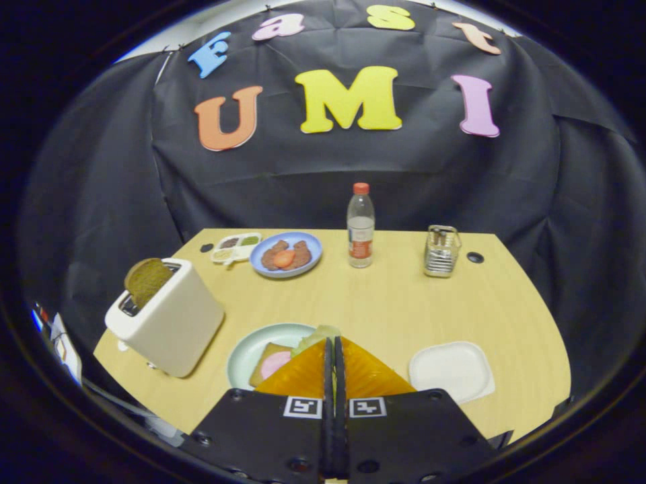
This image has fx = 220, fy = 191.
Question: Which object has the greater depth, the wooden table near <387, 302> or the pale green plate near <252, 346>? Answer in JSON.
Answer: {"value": "wooden table"}

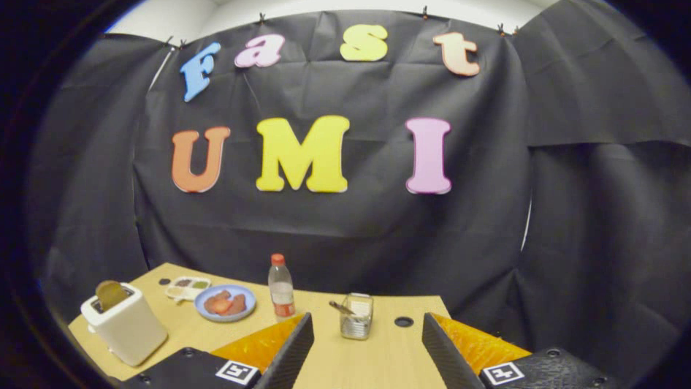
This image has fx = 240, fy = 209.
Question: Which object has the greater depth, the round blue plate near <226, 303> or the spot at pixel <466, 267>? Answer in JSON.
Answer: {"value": "spot at pixel <466, 267>"}

